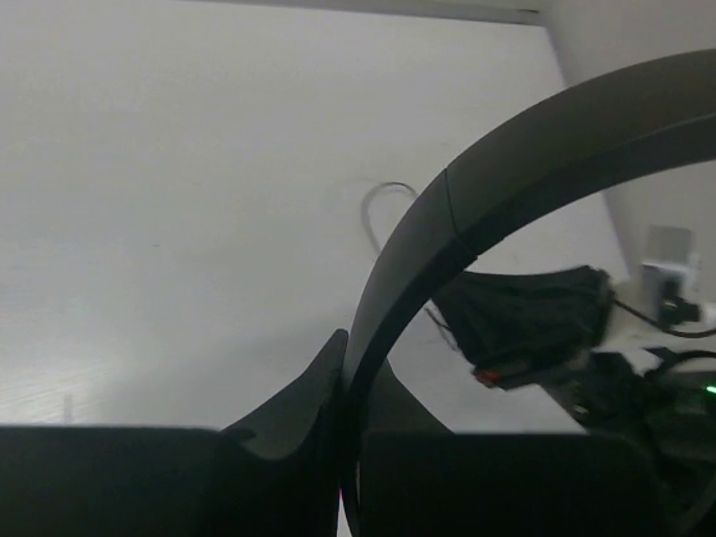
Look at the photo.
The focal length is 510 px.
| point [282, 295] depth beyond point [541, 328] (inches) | 8.4 |
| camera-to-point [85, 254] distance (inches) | 18.2 |
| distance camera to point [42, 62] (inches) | 19.2 |
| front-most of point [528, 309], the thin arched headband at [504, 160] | thin arched headband at [504, 160] |
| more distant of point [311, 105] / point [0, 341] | point [311, 105] |
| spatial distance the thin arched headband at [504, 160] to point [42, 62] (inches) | 21.7 |
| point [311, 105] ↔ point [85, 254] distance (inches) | 11.8 |
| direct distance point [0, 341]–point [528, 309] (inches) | 16.5 |
